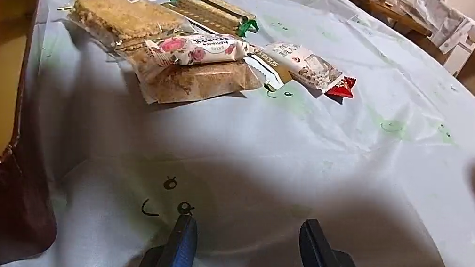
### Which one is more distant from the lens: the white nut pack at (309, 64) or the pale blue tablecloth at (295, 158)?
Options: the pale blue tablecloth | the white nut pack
the white nut pack

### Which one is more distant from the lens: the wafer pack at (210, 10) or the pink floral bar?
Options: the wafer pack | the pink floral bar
the wafer pack

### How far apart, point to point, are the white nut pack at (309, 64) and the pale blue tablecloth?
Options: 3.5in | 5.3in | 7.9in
5.3in

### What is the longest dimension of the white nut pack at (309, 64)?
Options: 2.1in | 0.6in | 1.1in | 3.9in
3.9in

